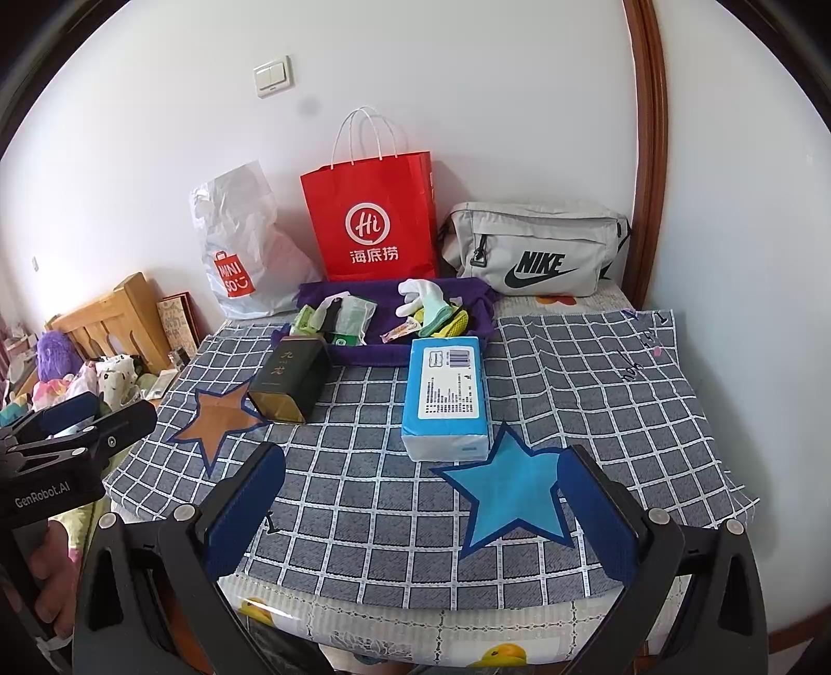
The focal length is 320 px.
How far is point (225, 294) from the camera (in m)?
0.59
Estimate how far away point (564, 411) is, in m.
0.37
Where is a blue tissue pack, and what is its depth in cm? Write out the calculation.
Position in the image: (445, 413)
Opposite edges: (405, 400), (484, 398)
Size in pixels = sqrt((484 - 405)^2 + (400 - 398)^2) = 79 px
Actual size ≈ 8.8 cm
Depth = focal length * actual size / size in pixels = 320 * 8.8 / 79 = 35.6 cm
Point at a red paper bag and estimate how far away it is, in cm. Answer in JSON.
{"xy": [370, 209], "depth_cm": 53.8}
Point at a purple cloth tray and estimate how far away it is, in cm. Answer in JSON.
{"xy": [477, 296], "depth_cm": 54.4}
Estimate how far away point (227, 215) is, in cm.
46.5
